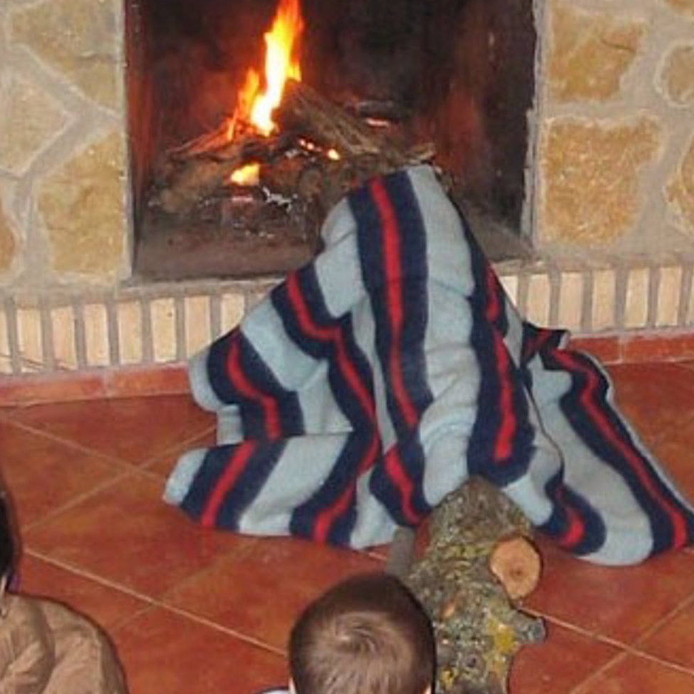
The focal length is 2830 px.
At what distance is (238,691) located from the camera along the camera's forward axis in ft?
11.0

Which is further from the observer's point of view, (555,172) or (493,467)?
(555,172)

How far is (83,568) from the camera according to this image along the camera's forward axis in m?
3.74

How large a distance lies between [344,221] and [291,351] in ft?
0.74

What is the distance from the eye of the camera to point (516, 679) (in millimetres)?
3400

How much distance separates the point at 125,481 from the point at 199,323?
1.55ft

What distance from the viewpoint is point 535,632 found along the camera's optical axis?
3.45 meters

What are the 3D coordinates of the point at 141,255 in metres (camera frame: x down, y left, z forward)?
(-0.15, 0.33, 4.51)

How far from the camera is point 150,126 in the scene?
4.80 meters

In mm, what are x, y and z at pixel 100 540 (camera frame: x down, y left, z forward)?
(262, 333, 3834)

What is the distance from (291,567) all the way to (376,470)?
0.19 m

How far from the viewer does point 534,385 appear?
428 centimetres

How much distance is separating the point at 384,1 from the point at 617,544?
142cm

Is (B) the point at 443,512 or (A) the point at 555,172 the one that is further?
(A) the point at 555,172

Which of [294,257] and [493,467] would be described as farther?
[294,257]

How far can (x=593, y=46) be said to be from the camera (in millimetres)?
4376

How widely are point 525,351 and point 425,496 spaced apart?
2.18 feet

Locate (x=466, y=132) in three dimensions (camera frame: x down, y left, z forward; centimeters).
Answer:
(-36, -20, 481)

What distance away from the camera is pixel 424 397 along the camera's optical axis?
3836 mm

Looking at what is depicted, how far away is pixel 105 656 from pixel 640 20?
186 centimetres

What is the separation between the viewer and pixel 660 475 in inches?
158
